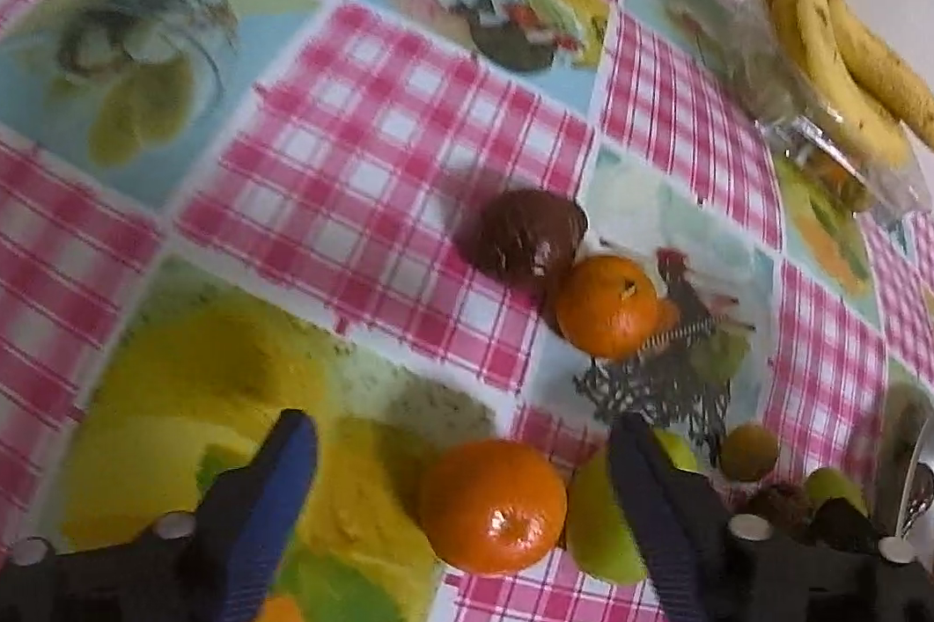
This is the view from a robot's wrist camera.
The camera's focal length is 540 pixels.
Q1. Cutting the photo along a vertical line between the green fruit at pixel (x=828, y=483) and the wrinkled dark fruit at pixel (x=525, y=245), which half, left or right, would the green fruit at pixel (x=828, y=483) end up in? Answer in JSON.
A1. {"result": "right"}

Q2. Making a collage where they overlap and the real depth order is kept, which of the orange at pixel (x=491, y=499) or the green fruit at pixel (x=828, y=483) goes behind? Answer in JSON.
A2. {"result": "the green fruit"}

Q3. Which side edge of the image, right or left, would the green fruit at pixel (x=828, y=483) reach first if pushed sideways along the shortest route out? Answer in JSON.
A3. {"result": "right"}

